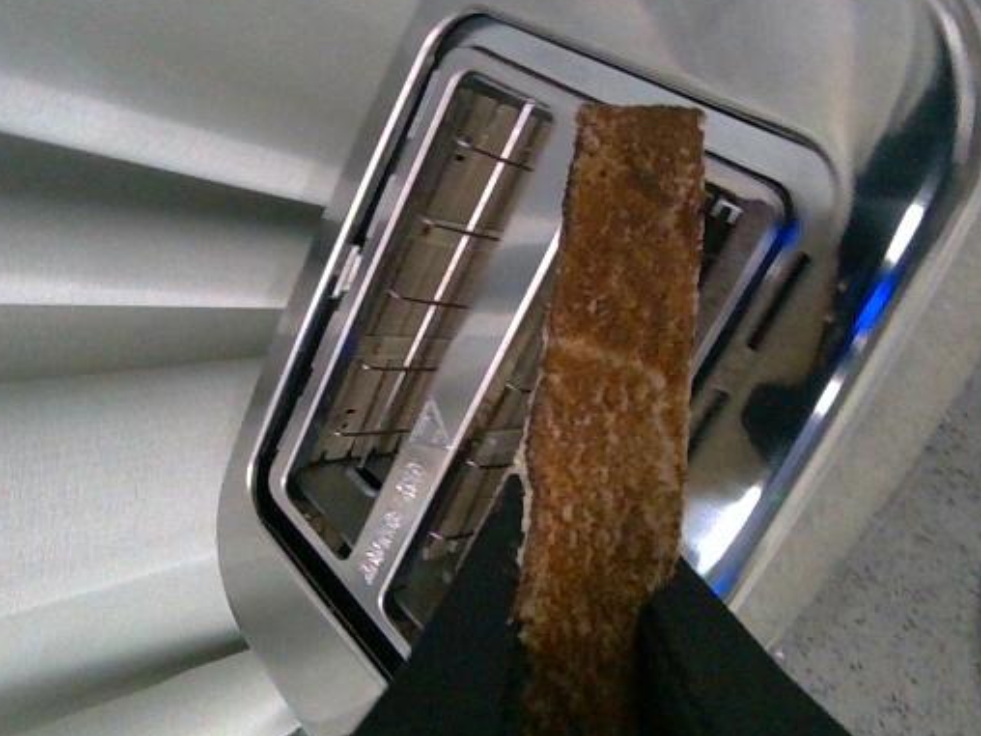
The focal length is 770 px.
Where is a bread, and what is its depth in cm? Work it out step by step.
Position in the image: (603, 456)
Opposite edges: (525, 435), (683, 446)
Size in the image = √((683 − 525)² + (446 − 435)²) = 158 px
True size ≈ 1.6 cm
Depth = focal length × true size / size in the image = 770 × 1.6 / 158 = 7.8 cm
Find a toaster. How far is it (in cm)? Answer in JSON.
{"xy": [835, 62], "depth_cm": 14.3}
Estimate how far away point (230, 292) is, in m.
0.289
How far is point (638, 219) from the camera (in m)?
0.084
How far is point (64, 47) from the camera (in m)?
0.229
